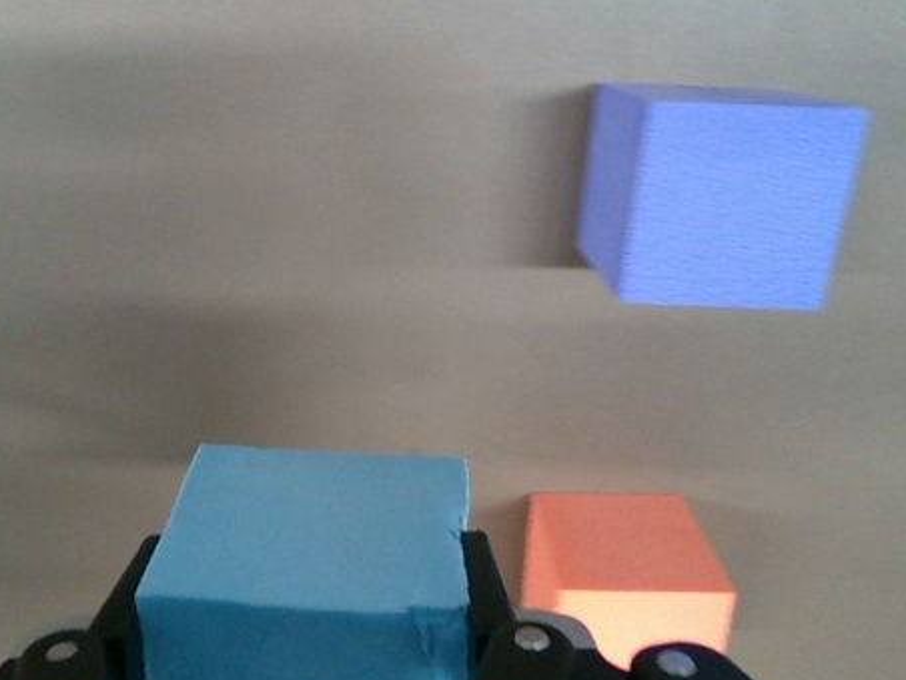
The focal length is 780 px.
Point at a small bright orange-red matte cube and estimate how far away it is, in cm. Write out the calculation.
Location: (624, 564)
Opposite edges: (524, 577), (731, 584)
Apparent span = √((731 - 524)² + (584 - 577)²) = 207 px
True span ≈ 7.8 cm
Depth = focal length · true span / apparent span = 780 · 7.8 / 207 = 29.4 cm
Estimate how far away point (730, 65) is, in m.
0.263
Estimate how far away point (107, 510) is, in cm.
33.7
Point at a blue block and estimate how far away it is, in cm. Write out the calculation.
Location: (303, 596)
Opposite edges: (137, 605), (468, 602)
Apparent span = √((468 - 137)² + (605 - 602)²) = 331 px
True span ≈ 5.5 cm
Depth = focal length · true span / apparent span = 780 · 5.5 / 331 = 13.0 cm
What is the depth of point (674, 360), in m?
0.303
